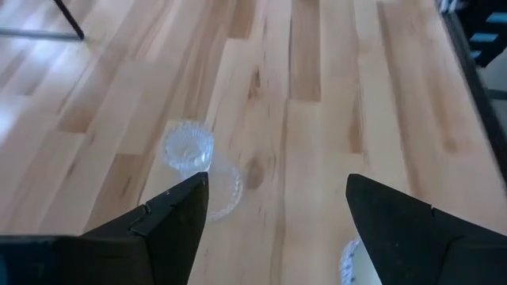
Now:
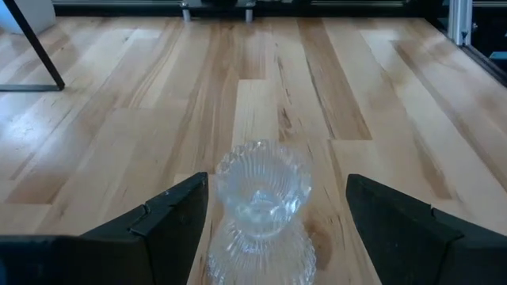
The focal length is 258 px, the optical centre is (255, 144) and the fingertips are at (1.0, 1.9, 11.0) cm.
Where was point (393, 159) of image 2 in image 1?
[330, 120]
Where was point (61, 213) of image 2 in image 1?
[91, 140]
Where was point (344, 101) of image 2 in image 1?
[309, 67]
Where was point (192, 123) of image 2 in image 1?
[183, 78]
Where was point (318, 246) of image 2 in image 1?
[255, 175]
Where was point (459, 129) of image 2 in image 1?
[395, 99]
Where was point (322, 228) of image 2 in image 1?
[262, 164]
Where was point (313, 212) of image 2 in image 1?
[258, 153]
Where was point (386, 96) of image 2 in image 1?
[347, 64]
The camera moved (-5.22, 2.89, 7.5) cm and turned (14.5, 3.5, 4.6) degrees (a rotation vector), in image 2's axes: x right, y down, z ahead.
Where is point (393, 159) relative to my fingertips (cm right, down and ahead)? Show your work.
Match in image 1: (330, 120)
Lens distortion: small
Without the rotation = (330, 120) rotated by (-14.5, -3.5, -4.6) degrees = (314, 180)
Disparity in x = 314 − 393 = -79 px
Pixels from centre = 314 − 255 = 59 px
Depth = (focal length × move right − pixels from centre × move ahead) / disparity = (258 × (-5.22) − 59 × 7.5) / (-79) = (-1346.76 − 442.5) / (-79) = -1789.26 / (-79) = 22.6 cm
Right of the camera ≈ 12.2 cm
Down from the camera ≈ 1.3 cm
From the fingertips = (right, down, depth) − fingertips = (12.2, 1.3, 22.6) − (1.0, 1.9, 11.0) = (11.2, -0.6, 11.6) cm
Would closing now pinch that exact spot? no
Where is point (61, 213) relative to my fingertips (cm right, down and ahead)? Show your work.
Match in image 1: (91, 140)
Lens distortion: small, but the point shifts too little to triangulate reliably
Estimated depth ≈ 18.8 cm
Right of the camera ≈ -14.4 cm
Down from the camera ≈ 5.1 cm
From the fingertips = (right, down, depth) − fingertips = (-14.4, 5.1, 18.8) − (1.0, 1.9, 11.0) = (-15.4, 3.2, 7.8) cm
Would closing now pinch that exact spot? no
